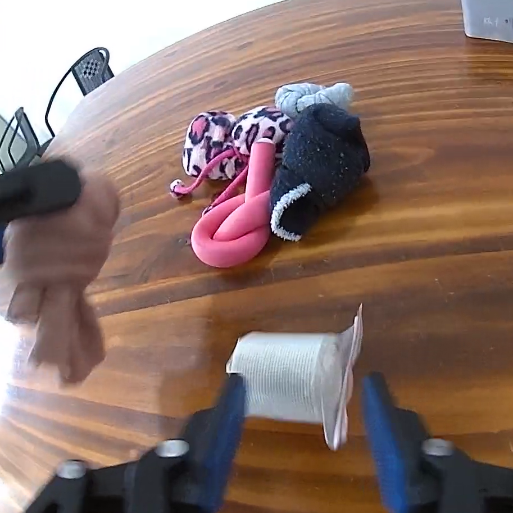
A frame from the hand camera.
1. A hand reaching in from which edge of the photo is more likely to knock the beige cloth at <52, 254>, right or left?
left
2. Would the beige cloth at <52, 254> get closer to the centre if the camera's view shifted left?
yes
